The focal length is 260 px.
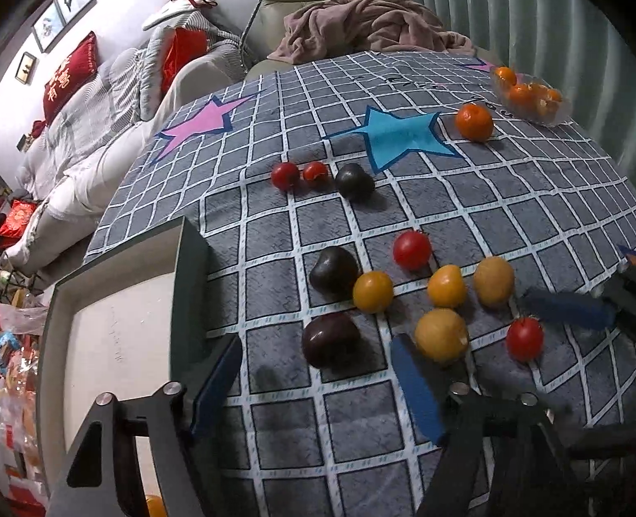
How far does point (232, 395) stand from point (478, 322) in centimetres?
13.9

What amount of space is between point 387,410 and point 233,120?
0.386m

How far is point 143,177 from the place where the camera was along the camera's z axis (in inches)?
11.60

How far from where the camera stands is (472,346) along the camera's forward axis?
0.108 meters

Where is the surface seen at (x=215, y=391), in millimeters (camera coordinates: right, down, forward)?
(-37, 47, 77)

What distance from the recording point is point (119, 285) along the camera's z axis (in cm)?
17.8

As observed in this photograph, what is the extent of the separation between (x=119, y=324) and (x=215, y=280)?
10.0cm

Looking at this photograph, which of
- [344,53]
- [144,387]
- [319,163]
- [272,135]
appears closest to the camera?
[144,387]

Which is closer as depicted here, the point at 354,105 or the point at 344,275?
the point at 344,275

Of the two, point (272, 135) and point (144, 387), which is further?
point (272, 135)

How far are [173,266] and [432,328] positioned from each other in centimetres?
17.9

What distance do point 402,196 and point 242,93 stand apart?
1.313 feet

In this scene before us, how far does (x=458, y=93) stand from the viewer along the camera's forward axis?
258mm

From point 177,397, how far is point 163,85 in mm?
1190

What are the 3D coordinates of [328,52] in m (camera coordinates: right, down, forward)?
(0.037, -0.692, 0.651)

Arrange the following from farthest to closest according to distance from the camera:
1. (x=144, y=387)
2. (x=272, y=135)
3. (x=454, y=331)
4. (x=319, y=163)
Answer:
(x=272, y=135) → (x=319, y=163) → (x=144, y=387) → (x=454, y=331)

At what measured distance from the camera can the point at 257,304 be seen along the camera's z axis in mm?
146

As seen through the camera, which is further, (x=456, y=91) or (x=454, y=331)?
(x=456, y=91)

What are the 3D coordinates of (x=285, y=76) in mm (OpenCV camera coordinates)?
(-62, -354, 404)

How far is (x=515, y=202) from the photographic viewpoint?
0.150m

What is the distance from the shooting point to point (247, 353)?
13.1 centimetres

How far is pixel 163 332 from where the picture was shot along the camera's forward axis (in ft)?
0.478

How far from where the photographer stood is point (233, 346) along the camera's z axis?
9.9cm
